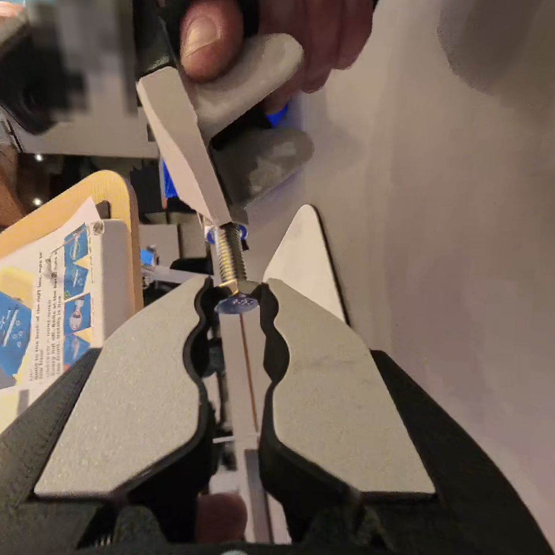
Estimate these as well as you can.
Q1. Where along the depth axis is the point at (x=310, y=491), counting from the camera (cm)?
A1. 6.4cm.

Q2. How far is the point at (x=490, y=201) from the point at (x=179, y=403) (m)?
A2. 0.161m.

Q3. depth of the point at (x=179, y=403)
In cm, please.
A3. 7.4cm.

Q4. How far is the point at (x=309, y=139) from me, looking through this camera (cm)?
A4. 18.5cm.

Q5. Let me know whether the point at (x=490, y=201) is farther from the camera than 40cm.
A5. No.

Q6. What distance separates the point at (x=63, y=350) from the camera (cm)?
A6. 29.4cm.

